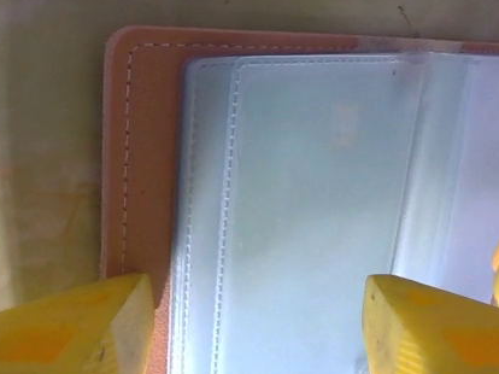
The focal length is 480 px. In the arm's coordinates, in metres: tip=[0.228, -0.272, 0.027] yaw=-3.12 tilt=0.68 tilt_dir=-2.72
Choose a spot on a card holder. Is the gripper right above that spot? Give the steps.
Card holder: pixel (324, 229)
Where the gripper would land: (247, 261)
Offset right in the image ≈ 0.021 m
Offset up in the image ≈ 0.001 m
Image right, in the arm's axes = (cos(yaw), sin(yaw)) = (cos(-3.12), sin(-3.12)) = (-1.000, -0.022)
Image up, in the arm's axes = (-sin(yaw), cos(yaw)) = (0.022, -1.000)
Move = offset right × image right + offset up × image up = 0.021 × (-1.000, -0.022) + 0.001 × (0.022, -1.000) = (-0.021, -0.001) m
Target = tip + move = (0.228, -0.272) + (-0.021, -0.001) = (0.207, -0.273) m
Length of the move = √((-0.021)² + (-0.001)²) = 0.021 m
Lined up (within 0.02 m)? 0.021 ≥ 0.02, so no
